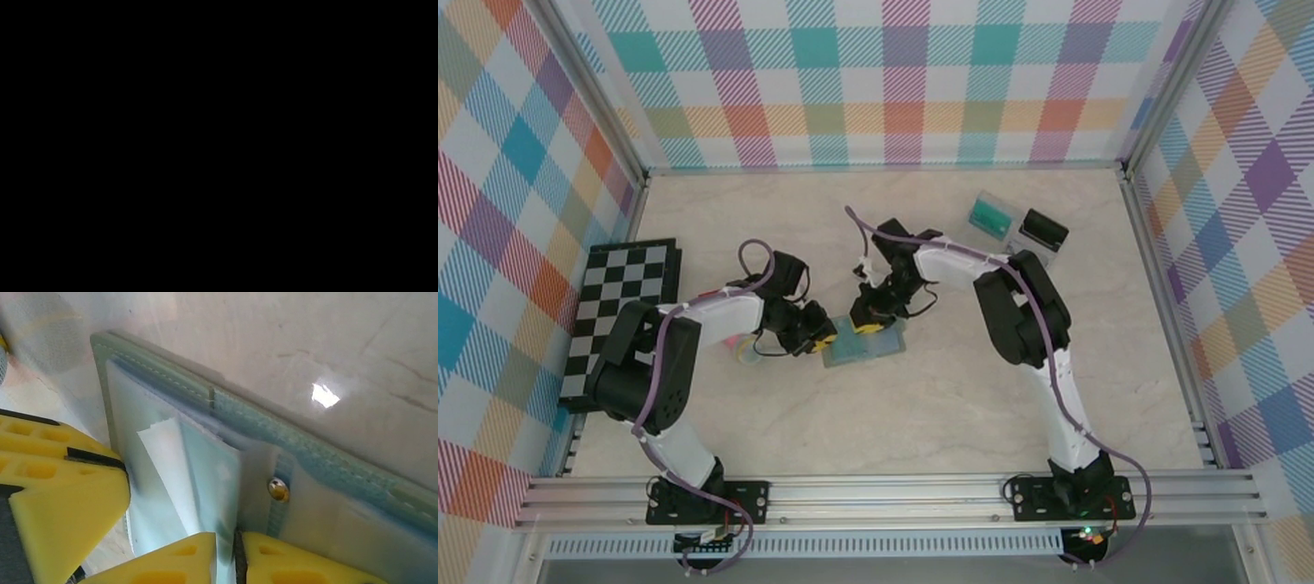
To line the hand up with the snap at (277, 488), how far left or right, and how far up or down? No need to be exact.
1 cm right, 2 cm up.
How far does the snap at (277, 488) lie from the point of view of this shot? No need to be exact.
Approximately 8 cm.
